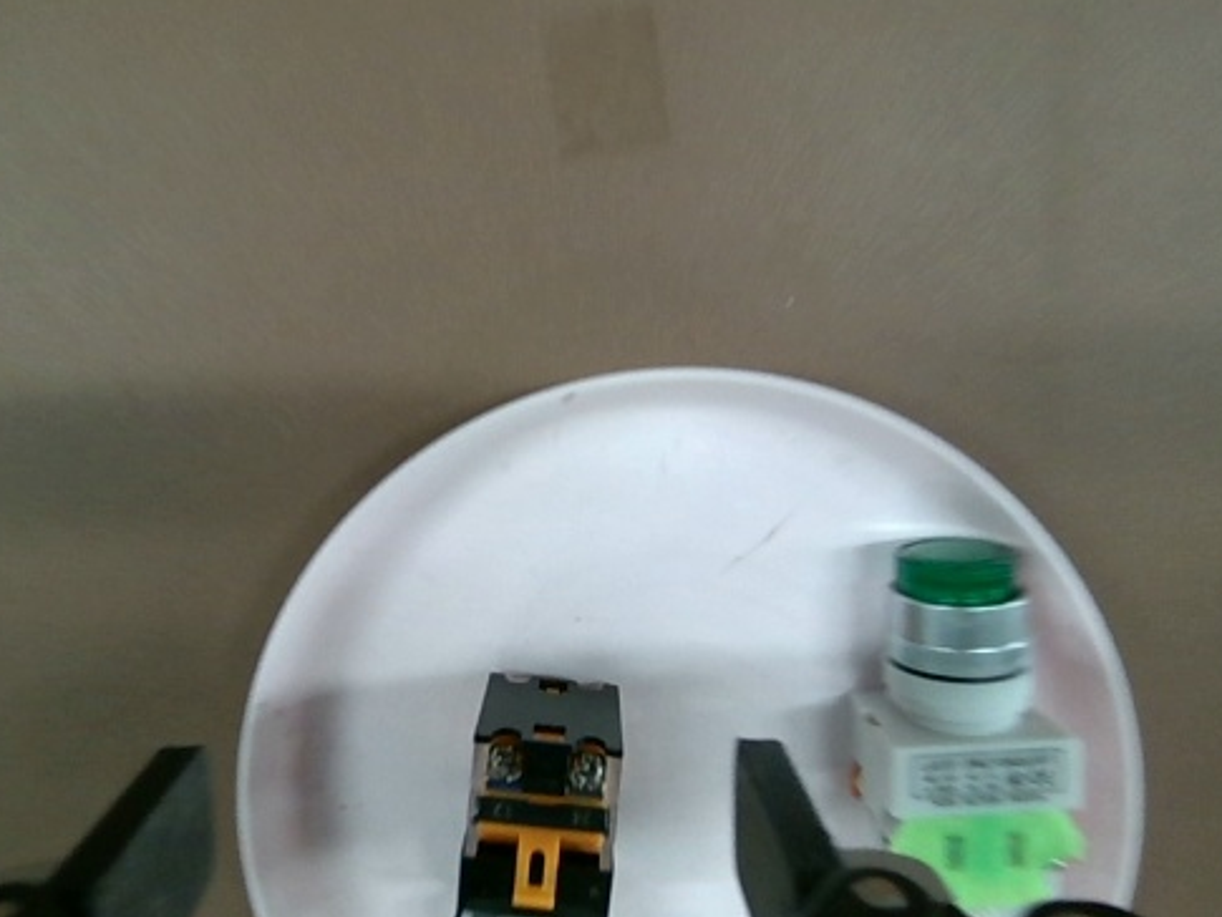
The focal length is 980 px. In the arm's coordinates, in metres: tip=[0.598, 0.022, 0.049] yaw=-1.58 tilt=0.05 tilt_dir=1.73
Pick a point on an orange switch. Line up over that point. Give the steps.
Orange switch: at (540, 835)
Spot straight below the gripper: (495, 688)
Offset right in the picture ≈ 0.010 m
Offset up in the picture ≈ -0.020 m
Picture right, in the arm's axes = (cos(yaw), sin(yaw)) = (cos(-1.58), sin(-1.58)) = (-0.009, -1.000)
Picture up, in the arm's axes = (-sin(yaw), cos(yaw)) = (1.000, -0.009)
Move = offset right * picture right + offset up * picture up = 0.010 * (-0.009, -1.000) + (-0.020) * (1.000, -0.009) = (-0.020, -0.010) m
New position = tip + move = (0.598, 0.022) + (-0.020, -0.010) = (0.578, 0.012) m
Distance to move = sqrt((-0.020)^2 + (-0.010)^2) = 0.022 m
Lined up to begin with (within 0.02 m)? 0.022 >= 0.02, so no
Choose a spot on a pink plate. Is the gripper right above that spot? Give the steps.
Pink plate: at (555, 507)
Spot straight below the gripper: (495, 688)
Offset right in the picture ≈ 0.013 m
Offset up in the picture ≈ 0.035 m
Picture right, in the arm's axes = (cos(yaw), sin(yaw)) = (cos(-1.58), sin(-1.58)) = (-0.009, -1.000)
Picture up, in the arm's axes = (-sin(yaw), cos(yaw)) = (1.000, -0.009)
Move = offset right * picture right + offset up * picture up = 0.013 * (-0.009, -1.000) + 0.035 * (1.000, -0.009) = (0.035, -0.013) m
New position = tip + move = (0.598, 0.022) + (0.035, -0.013) = (0.633, 0.009) m
Distance to move = sqrt(0.035^2 + (-0.013)^2) = 0.037 m
Lined up (within 0.02 m)? 0.037 >= 0.02, so no
